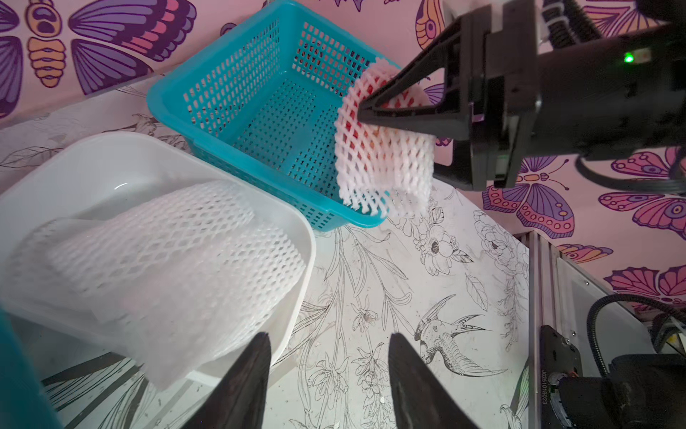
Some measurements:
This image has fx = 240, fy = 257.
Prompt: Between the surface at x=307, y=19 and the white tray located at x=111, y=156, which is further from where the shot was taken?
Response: surface at x=307, y=19

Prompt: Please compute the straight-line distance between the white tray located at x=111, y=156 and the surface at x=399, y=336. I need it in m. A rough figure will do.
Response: 0.30

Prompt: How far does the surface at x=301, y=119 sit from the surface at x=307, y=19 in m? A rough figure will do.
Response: 0.16

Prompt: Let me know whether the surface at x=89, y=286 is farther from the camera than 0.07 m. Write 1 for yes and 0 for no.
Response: 1

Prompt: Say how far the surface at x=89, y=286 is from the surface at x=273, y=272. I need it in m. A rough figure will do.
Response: 0.12

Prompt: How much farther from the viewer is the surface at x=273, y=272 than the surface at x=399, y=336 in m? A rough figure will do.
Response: 0.13

